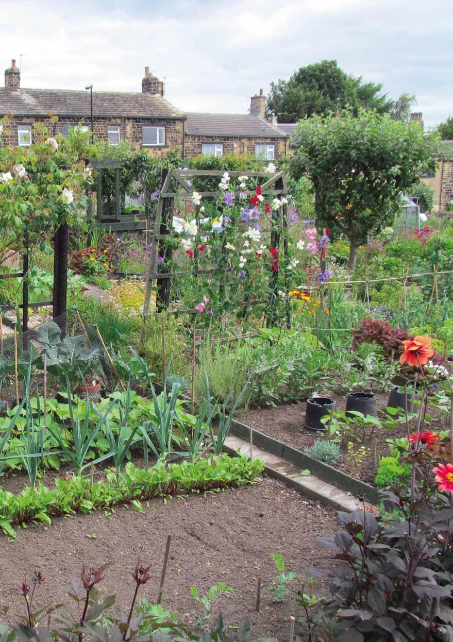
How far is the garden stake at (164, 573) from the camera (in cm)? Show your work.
Endpoints: (170, 534), (158, 604)
Physical size ~ 24.1 cm
Size in pixels = sqrt((170 - 158)**2 + (604 - 534)**2) = 71 px
Focal length ~ 640 px
Distance = focal length * physical size / size in pixels = 640 * 24.1 / 71 = 217.2 cm
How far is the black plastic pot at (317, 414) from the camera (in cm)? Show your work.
Endpoints: (319, 396), (319, 430)
Physical size ~ 24.0 cm
Size in pixels = 430 - 396 = 34 px
Distance = focal length * physical size / size in pixels = 640 * 24.0 / 34 = 451.8 cm
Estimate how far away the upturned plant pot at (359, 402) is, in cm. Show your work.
Endpoints: (346, 404), (376, 404)
Physical size ~ 21.3 cm
Size in pixels = 376 - 346 = 30 px
Distance = focal length * physical size / size in pixels = 640 * 21.3 / 30 = 454.4 cm
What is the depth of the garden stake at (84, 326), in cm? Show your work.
Endpoints: (75, 309), (90, 343)
Physical size ~ 28.6 cm
Size in pixels = sqrt((90 - 75)**2 + (343 - 309)**2) = 37 px
Distance = focal length * physical size / size in pixels = 640 * 28.6 / 37 = 494.7 cm
